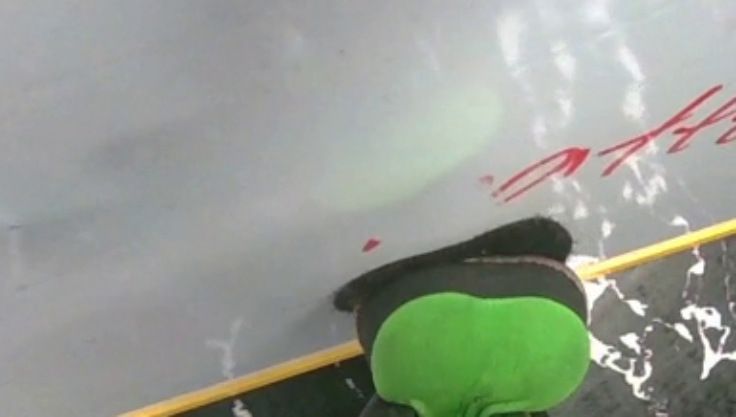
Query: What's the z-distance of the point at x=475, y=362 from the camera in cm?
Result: 11.8 centimetres
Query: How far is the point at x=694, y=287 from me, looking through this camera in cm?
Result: 19.6 centimetres
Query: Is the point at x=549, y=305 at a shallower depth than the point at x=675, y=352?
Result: yes
